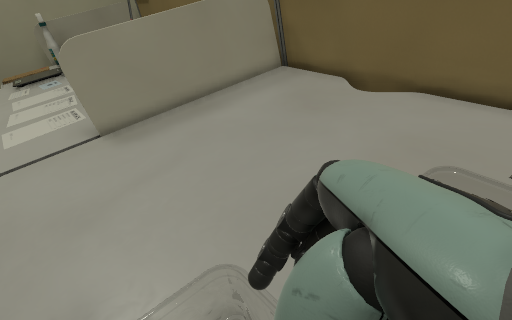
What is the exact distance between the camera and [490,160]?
0.445 meters

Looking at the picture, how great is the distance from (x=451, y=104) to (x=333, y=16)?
0.357 m

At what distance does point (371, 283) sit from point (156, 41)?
821 millimetres

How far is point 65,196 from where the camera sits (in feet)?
1.882

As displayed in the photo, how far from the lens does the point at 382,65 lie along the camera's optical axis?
73.6 cm

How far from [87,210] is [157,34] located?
465 mm

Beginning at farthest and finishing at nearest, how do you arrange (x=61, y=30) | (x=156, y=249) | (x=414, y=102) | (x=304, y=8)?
1. (x=61, y=30)
2. (x=304, y=8)
3. (x=414, y=102)
4. (x=156, y=249)

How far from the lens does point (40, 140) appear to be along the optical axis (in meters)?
0.841

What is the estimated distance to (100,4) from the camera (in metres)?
2.038

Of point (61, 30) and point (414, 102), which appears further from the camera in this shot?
point (61, 30)

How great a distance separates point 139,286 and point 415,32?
0.657 metres

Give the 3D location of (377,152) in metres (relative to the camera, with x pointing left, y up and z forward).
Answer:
(-0.192, 0.012, 0.511)

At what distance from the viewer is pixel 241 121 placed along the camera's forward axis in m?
0.709

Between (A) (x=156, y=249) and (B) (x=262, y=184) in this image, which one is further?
(B) (x=262, y=184)

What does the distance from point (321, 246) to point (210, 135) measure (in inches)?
23.69

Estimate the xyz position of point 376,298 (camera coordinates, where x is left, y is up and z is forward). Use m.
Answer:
(-0.030, -0.034, 0.080)

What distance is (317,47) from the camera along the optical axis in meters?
0.881

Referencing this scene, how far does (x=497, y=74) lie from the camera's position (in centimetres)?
55.5

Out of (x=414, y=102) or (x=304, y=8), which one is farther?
(x=304, y=8)

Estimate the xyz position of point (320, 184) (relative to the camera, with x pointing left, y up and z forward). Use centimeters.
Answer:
(-2.5, -1.0, 12.6)

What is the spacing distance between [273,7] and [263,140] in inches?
21.25

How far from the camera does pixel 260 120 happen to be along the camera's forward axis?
27.37 inches

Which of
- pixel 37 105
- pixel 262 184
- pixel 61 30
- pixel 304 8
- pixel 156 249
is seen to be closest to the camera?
pixel 156 249
